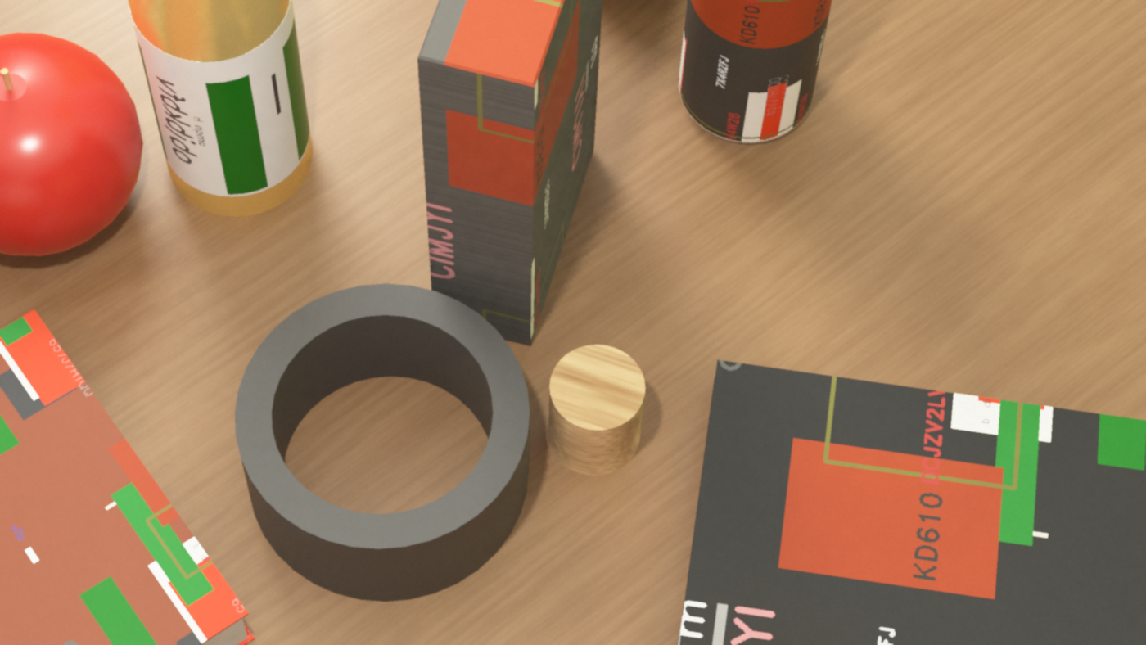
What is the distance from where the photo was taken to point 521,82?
73.9 centimetres

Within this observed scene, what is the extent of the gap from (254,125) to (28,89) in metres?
0.081

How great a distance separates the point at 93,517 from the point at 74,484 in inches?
0.58

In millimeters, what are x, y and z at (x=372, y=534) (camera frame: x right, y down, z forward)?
(-67, 71, 803)

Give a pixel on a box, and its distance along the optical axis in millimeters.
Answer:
[506,147], 774 millimeters

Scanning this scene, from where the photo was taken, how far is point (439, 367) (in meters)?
0.868

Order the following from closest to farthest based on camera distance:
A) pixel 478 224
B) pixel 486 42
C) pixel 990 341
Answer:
pixel 486 42 → pixel 478 224 → pixel 990 341

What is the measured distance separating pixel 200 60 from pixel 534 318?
156 mm

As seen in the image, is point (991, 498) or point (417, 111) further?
point (417, 111)

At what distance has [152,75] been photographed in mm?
848

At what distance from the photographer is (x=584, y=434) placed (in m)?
0.838

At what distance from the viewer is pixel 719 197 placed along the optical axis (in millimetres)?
924

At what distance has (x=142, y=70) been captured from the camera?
3.101ft

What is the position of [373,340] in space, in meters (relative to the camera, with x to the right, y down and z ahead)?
(-0.071, 0.006, 0.858)

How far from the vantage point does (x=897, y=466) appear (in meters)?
0.855

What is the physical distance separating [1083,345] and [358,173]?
28.3 cm

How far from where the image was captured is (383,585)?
2.721 feet
